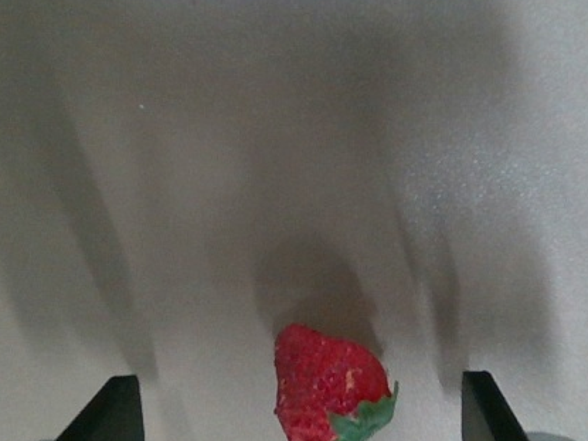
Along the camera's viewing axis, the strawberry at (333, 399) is 12.9 cm out.
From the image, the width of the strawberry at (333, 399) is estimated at 3.5 cm.
